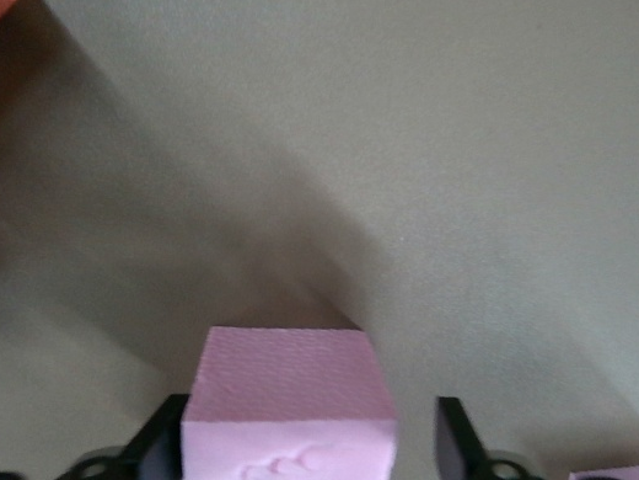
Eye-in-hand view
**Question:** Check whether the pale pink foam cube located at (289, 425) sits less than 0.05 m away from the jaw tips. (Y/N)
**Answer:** Y.

